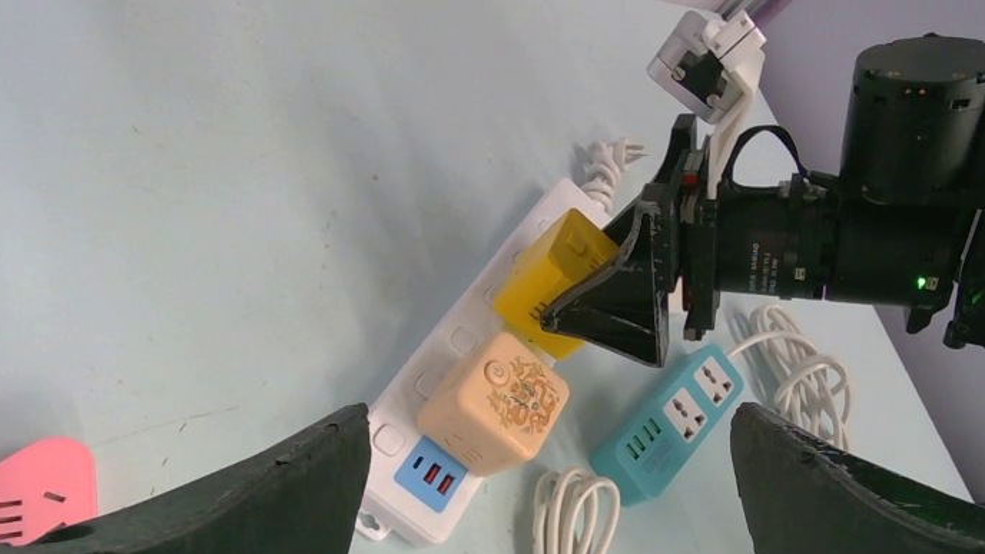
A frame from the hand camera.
Input: How far does the TCP still need to travel forward to reach the level of the flat pink socket block located at (x=13, y=493)?
Output: 0.034 m
Input: Compared with the jaws, is the flat pink socket block located at (x=13, y=493) on the left or the right?
Output: Left
